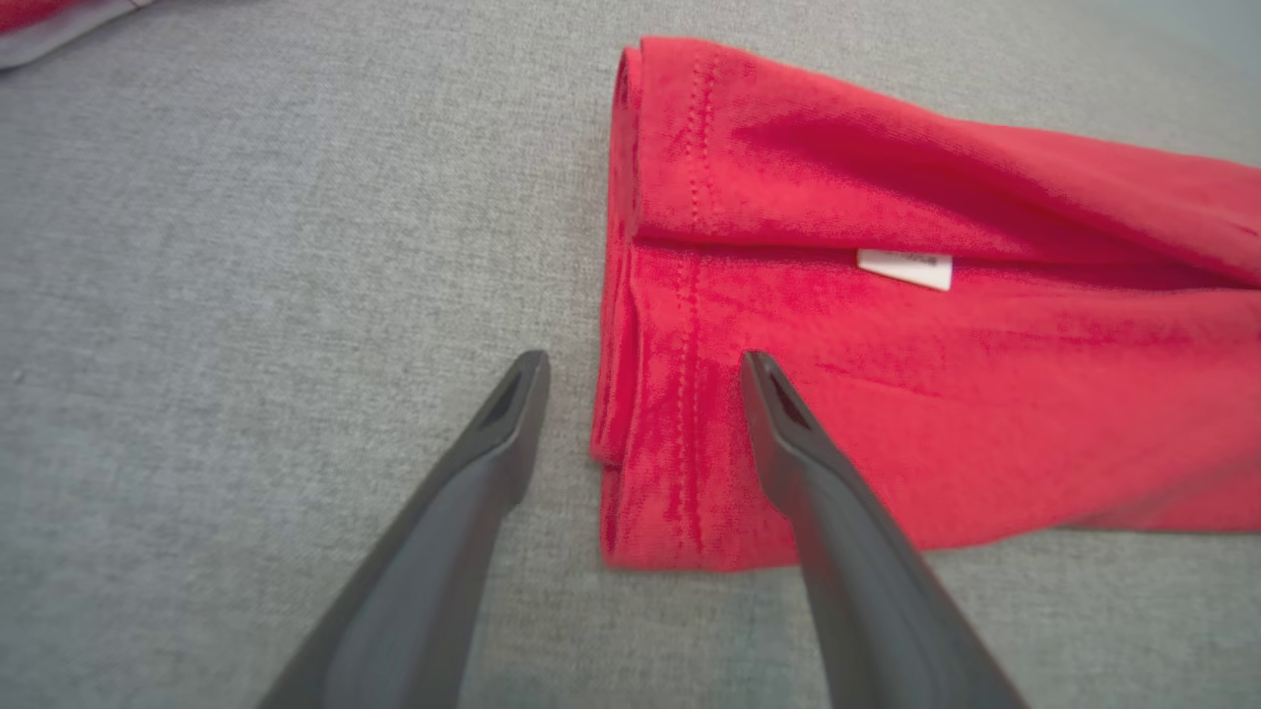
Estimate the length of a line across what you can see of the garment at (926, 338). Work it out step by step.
Physical span ≈ 9.7 cm
Edge pixels: (926, 110), (926, 547)
Apparent span = 547 − 110 = 437 px
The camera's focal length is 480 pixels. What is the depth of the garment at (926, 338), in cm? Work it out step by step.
Distance from the camera = focal length × physical span ÷ apparent span = 480 × 9.7 ÷ 437 = 10.7 cm
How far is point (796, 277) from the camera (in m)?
0.12
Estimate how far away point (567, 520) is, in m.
0.10
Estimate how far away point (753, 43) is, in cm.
17.2
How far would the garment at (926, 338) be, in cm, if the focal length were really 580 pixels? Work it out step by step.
Distance from the camera = focal length × physical span ÷ apparent span = 580 × 9.7 ÷ 437 = 12.9 cm
